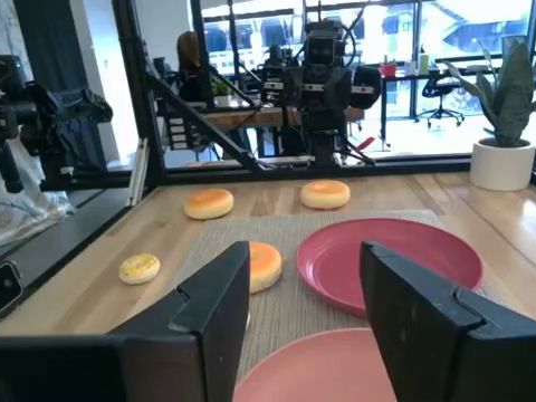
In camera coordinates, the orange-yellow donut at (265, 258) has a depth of 41.6 centimetres.
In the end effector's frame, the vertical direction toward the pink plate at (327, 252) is down.
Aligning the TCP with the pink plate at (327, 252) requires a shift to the right.
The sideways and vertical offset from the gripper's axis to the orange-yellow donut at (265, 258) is 2.5 centimetres to the left and 15.4 centimetres down.
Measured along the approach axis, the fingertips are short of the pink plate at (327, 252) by 30.2 centimetres.
